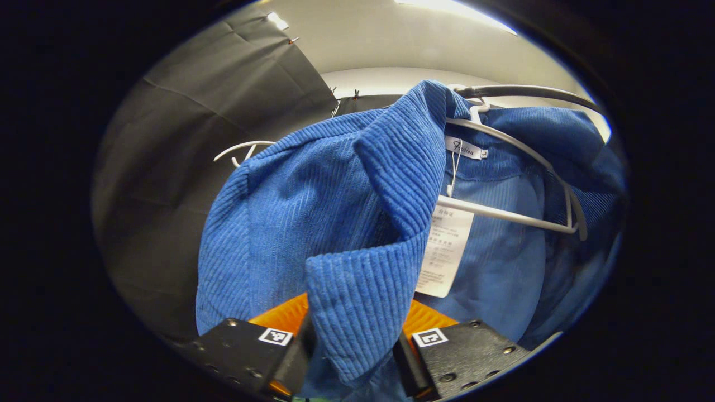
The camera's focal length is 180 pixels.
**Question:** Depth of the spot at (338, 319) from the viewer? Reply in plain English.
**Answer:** Approximately 63mm.

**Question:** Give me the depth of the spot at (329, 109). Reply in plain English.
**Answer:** Close to 945mm.

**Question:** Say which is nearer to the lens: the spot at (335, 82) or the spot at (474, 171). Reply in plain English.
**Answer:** The spot at (474, 171) is nearer.

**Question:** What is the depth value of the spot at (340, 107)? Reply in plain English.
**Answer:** 973mm or so.

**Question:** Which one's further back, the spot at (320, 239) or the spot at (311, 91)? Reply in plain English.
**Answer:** The spot at (311, 91) is the more distant one.

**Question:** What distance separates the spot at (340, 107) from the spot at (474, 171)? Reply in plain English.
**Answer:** It comes to 1076mm.

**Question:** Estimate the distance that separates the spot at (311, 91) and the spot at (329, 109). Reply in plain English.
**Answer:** It comes to 206mm.

